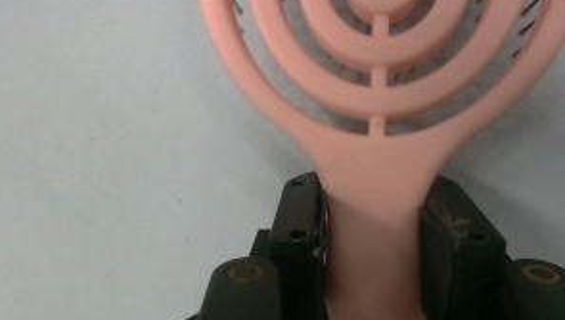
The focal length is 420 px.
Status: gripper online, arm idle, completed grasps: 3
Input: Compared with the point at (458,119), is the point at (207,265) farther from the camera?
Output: Yes.
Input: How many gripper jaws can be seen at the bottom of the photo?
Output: Two jaws
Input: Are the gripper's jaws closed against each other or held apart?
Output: They are held apart, with a handle between them.
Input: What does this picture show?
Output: A pink hairbrush with a ringed, open-vented head is between the black jaws of a gripper, against a plain pale grey surface.
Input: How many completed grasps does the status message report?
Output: The status message reports 3 completed grasps.
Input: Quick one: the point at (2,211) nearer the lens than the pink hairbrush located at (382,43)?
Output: No.
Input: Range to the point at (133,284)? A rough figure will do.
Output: ~12 centimetres.
